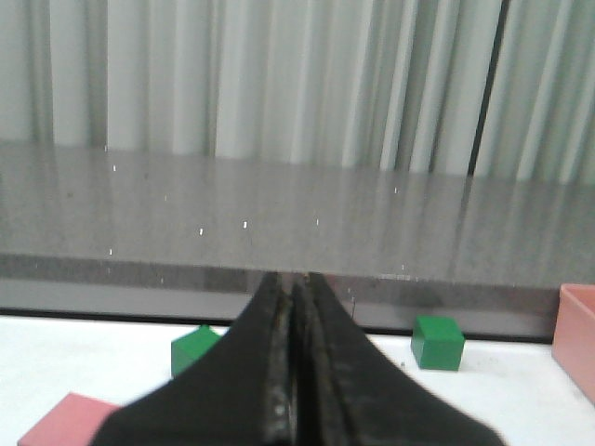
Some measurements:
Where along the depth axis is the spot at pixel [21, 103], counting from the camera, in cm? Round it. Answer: 115 cm
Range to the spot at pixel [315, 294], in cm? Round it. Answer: 11 cm
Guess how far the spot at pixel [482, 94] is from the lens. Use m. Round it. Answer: 1.16 m
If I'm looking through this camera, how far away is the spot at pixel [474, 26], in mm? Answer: 1111 mm
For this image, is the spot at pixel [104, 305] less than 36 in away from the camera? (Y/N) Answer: Y
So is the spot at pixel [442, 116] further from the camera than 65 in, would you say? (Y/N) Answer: N
